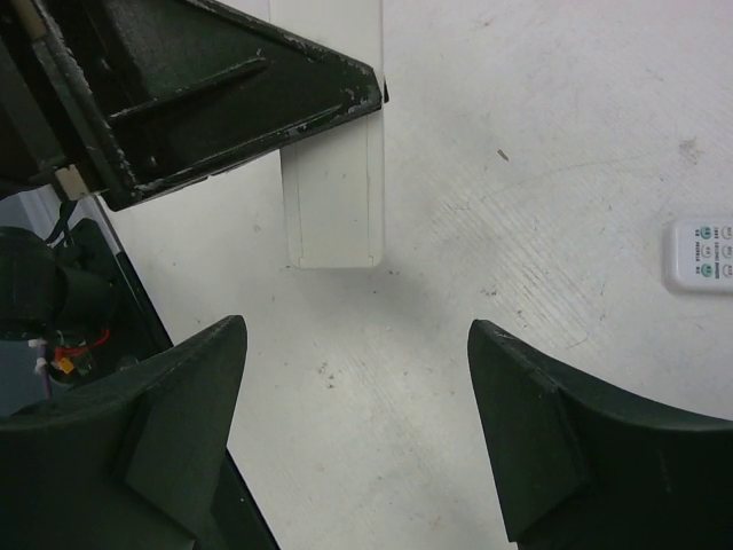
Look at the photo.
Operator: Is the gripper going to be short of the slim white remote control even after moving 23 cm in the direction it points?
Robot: No.
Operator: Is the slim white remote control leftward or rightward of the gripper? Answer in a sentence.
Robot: To reach the slim white remote control, the hand has to go right.
